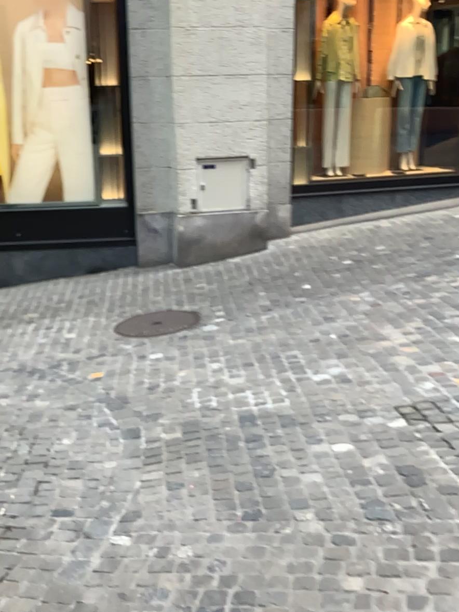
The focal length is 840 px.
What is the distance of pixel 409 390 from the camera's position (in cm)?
462

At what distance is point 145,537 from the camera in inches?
129

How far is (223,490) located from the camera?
3663 millimetres

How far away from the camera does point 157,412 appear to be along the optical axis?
4728mm

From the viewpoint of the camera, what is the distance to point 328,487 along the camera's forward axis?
358 centimetres

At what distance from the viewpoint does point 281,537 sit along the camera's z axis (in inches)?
125

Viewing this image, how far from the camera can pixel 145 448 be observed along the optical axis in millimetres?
4241

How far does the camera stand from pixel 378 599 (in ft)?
8.85

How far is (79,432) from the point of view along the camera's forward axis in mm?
4515
